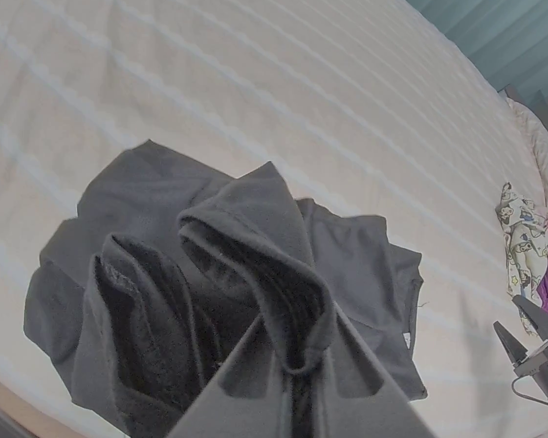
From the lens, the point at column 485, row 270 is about 39.7 centimeters away.
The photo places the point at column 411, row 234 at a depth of 34.0 centimeters.
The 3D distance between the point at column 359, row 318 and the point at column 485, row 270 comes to 35.6 centimeters.
